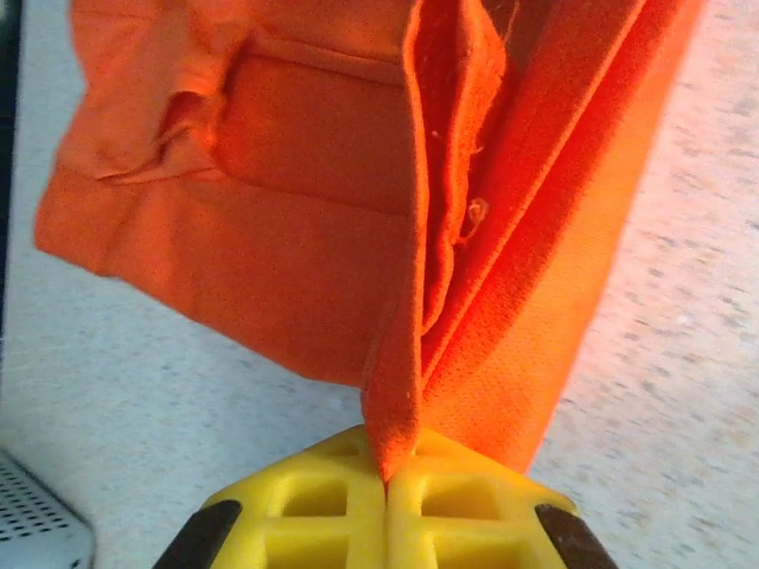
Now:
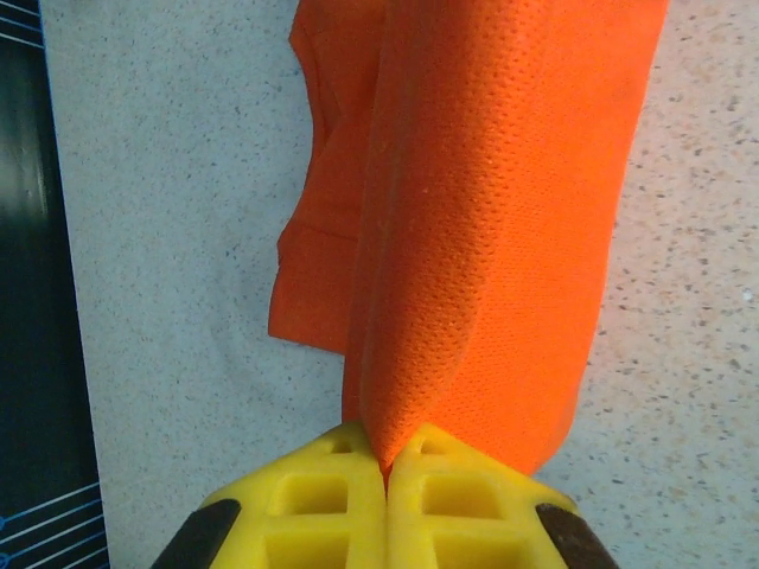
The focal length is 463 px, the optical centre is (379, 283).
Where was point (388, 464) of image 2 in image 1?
on the gripper
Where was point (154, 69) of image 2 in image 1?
out of view
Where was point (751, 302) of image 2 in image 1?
[686, 328]
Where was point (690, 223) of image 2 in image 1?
[656, 228]
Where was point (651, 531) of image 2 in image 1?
hidden
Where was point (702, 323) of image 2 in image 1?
[632, 336]
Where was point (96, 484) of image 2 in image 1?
[0, 339]
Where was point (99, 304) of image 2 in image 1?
[38, 152]
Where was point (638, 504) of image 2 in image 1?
hidden
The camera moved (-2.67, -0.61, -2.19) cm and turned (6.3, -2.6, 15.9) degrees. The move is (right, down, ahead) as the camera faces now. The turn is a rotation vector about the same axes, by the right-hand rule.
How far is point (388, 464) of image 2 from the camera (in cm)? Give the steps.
Same point in image 1: it moves with the camera, so can't triangulate
Depth by eye ≈ 7.5 cm
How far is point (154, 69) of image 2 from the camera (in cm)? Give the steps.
Same point in image 1: out of view, so can't triangulate
Depth by eye ≈ 39.5 cm
